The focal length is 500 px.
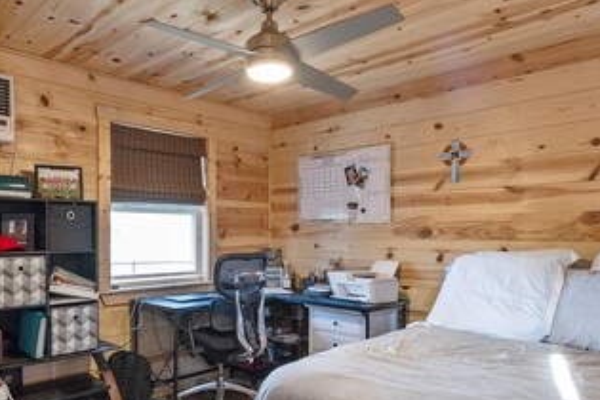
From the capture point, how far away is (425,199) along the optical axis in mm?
3694

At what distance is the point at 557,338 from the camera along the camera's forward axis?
2414 mm

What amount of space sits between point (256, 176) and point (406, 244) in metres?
1.51

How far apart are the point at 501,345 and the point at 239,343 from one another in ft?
5.37

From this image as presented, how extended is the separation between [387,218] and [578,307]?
162 cm

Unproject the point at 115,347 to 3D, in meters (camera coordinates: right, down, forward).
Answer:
(-1.18, 0.94, 2.98)

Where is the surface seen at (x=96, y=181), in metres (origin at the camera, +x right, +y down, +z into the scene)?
(-1.41, -0.12, 3.30)

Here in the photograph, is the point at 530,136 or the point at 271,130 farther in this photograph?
the point at 271,130

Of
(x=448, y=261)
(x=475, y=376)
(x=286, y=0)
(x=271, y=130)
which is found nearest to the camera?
(x=475, y=376)

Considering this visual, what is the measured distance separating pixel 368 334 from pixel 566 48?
204 cm

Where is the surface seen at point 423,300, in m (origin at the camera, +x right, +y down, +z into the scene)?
(0.84, 0.72, 3.62)

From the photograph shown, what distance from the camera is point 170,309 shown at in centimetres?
314

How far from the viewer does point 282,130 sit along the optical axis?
459 centimetres

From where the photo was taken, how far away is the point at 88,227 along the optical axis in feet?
9.58

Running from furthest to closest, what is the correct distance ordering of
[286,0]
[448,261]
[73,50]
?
[448,261] > [73,50] > [286,0]

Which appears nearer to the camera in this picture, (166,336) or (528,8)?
(528,8)

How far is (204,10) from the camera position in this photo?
252 centimetres

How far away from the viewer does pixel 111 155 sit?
342cm

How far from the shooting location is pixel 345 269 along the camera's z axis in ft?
13.4

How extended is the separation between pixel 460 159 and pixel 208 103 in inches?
77.6

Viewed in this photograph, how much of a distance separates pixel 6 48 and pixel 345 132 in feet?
8.22

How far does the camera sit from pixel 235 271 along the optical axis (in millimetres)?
3329

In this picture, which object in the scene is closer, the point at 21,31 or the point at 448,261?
the point at 21,31
